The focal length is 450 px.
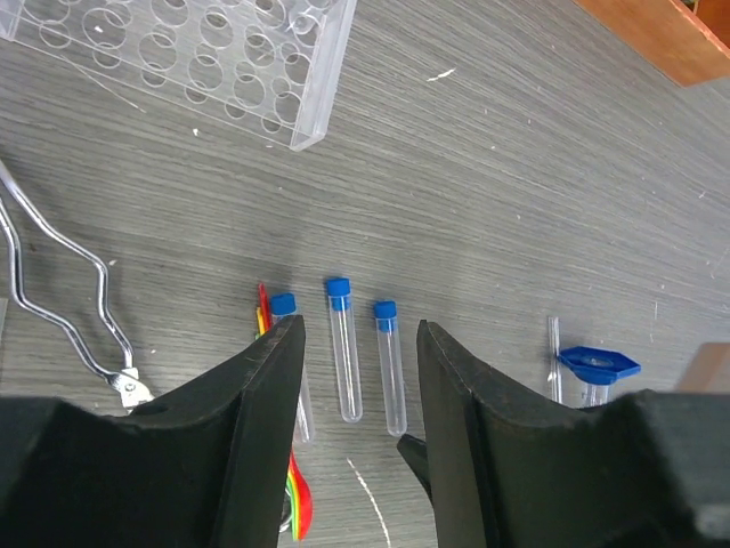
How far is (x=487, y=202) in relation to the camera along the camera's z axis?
1.014 ft

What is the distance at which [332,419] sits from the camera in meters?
0.260

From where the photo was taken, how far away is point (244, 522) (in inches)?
3.12

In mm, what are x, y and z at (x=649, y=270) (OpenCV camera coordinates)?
(265, -6, 412)

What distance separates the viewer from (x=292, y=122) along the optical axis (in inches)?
9.37

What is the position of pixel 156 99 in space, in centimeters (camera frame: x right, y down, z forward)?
(-9.7, -8.2, 20.6)

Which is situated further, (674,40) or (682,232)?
(682,232)

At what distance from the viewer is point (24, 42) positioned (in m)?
0.181

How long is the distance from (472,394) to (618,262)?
1.201 feet

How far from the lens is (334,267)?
10.06 inches

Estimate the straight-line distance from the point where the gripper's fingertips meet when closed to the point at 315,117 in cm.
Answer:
11.1

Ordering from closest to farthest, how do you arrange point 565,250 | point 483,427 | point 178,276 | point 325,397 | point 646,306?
point 483,427
point 178,276
point 325,397
point 565,250
point 646,306

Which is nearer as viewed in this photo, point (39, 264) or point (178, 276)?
point (39, 264)

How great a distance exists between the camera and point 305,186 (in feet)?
0.800

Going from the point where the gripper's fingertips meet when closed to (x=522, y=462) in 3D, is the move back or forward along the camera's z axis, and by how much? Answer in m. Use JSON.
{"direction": "back", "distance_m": 0.099}

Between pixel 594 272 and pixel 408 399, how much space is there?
0.203 m

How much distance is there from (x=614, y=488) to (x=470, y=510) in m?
0.043

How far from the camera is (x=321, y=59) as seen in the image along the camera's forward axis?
213 mm

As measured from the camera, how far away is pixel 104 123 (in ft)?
0.644

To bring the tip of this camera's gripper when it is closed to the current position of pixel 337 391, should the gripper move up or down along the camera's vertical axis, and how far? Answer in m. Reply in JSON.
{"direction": "down", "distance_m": 0.050}

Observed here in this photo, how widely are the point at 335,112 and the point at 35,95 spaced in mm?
139

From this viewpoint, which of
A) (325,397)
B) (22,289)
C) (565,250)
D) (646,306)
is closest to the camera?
(22,289)

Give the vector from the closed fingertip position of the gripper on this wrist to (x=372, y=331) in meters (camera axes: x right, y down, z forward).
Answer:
(0.007, 0.016, 0.121)

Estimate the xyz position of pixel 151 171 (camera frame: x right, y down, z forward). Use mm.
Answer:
(-100, -49, 206)

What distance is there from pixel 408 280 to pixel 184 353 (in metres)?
0.137

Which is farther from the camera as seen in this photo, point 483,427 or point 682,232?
point 682,232

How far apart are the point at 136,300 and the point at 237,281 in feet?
0.157
